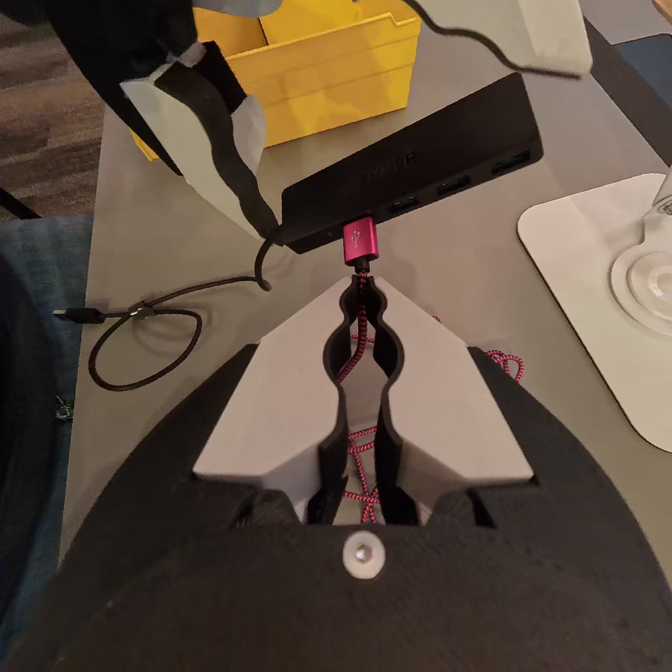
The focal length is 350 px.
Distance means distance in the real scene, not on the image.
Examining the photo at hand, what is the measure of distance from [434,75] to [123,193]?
38.4cm

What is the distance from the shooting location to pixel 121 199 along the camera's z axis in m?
0.389

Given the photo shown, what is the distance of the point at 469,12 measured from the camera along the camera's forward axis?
0.077m

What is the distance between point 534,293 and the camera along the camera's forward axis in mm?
285

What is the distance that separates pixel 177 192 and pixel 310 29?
29.6 cm

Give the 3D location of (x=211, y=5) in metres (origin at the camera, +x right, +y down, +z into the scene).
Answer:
(-0.041, -0.110, 0.113)

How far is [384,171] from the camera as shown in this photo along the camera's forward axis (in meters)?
0.129

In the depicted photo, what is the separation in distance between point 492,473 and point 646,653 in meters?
0.027

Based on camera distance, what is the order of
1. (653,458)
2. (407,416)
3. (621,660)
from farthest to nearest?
(653,458) > (407,416) > (621,660)

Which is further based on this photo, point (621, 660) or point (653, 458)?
point (653, 458)

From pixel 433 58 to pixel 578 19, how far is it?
17.08 inches

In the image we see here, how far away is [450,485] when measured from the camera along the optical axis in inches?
2.53

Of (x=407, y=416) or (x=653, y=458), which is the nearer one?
(x=407, y=416)

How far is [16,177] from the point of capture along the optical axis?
1.476m

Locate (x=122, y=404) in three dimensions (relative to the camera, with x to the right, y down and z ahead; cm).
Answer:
(-17.1, 5.5, 30.5)

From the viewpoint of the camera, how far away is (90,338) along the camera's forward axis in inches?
13.05

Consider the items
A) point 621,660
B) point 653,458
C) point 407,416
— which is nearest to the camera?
point 621,660

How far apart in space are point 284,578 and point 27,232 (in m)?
0.478

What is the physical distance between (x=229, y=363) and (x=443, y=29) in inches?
3.94

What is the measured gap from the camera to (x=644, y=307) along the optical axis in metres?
0.258

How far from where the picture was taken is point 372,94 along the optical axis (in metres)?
0.356

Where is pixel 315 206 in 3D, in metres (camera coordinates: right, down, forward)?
(-0.008, -0.056, 0.148)
